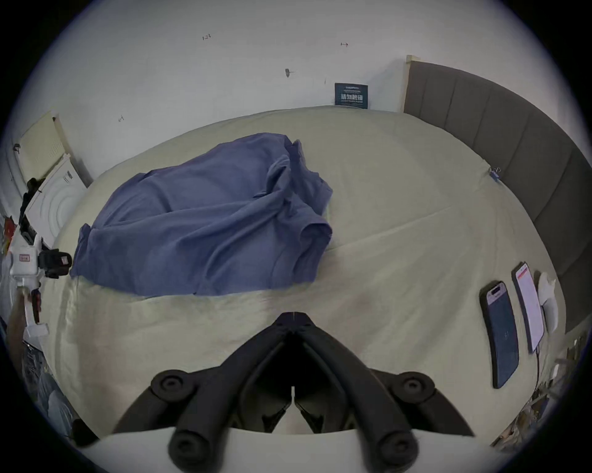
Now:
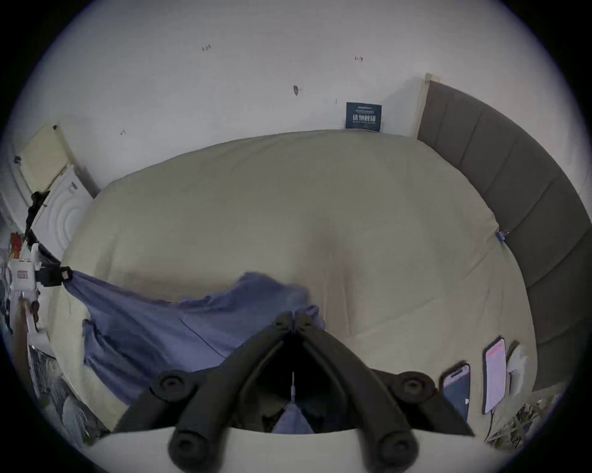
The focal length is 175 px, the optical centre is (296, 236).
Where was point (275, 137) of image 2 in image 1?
[269, 113]
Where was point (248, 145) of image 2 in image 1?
[242, 119]
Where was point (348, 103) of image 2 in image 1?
[336, 84]
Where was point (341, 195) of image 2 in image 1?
[334, 139]
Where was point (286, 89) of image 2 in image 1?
[279, 72]
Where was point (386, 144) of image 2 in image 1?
[375, 115]
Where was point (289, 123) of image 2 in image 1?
[282, 103]
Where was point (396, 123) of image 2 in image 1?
[383, 101]
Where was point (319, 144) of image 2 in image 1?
[310, 114]
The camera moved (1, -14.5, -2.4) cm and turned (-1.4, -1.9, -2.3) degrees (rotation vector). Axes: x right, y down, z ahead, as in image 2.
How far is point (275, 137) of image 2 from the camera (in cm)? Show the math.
Same point in image 1: (269, 113)
Lens distortion: too large to triangulate
Depth ≈ 64.3 cm
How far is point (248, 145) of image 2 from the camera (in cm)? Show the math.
Same point in image 1: (242, 119)
Lens distortion: too large to triangulate
Depth ≈ 62.2 cm
